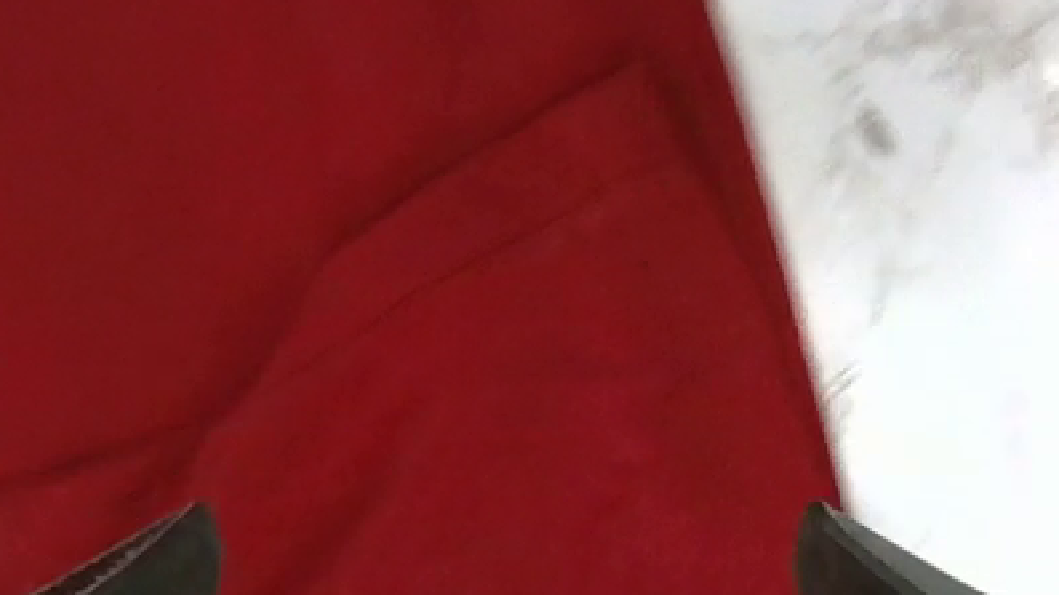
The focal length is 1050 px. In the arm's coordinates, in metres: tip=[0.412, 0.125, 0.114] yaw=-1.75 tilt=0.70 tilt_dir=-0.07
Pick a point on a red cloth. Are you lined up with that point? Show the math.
Red cloth: pixel (233, 129)
Spot straight below the gripper: (543, 410)
Gap right in the image ≈ -0.070 m
Gap up in the image ≈ 0.065 m
Image right, in the arm's axes = (cos(yaw), sin(yaw)) = (cos(-1.75), sin(-1.75)) = (-0.178, -0.984)
Image up, in the arm's axes = (-sin(yaw), cos(yaw)) = (0.984, -0.178)
Move = gap right × image right + gap up × image up = -0.070 × (-0.178, -0.984) + 0.065 × (0.984, -0.178) = (0.076, 0.057) m
Goal = tip + move = (0.412, 0.125) + (0.076, 0.057) = (0.488, 0.182) m
Distance to move = √(0.076² + 0.057²) = 0.095 m
Lined up (within 0.02 m)? 0.095 ≥ 0.02, so no
